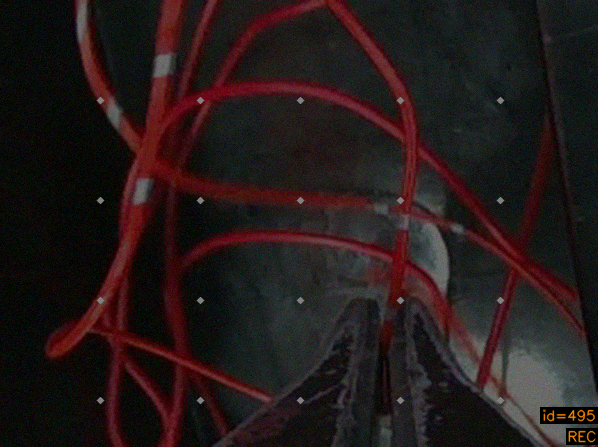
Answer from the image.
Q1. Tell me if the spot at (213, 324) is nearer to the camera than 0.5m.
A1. Yes.

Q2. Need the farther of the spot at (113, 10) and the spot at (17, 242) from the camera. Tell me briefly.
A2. The spot at (113, 10) is more distant.

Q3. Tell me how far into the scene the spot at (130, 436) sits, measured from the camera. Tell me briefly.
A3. 0.188m from the camera.

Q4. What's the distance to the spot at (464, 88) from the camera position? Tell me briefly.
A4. The camera is 0.175m from the spot at (464, 88).

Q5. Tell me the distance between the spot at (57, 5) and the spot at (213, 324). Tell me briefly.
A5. That's roughly 0.076m.

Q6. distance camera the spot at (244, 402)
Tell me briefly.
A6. It's 0.208m away.

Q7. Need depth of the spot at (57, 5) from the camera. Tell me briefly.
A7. It's 0.185m away.

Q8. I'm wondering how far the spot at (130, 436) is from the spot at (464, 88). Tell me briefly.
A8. Straight line: 0.097m.

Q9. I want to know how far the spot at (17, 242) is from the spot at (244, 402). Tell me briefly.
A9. 0.067m

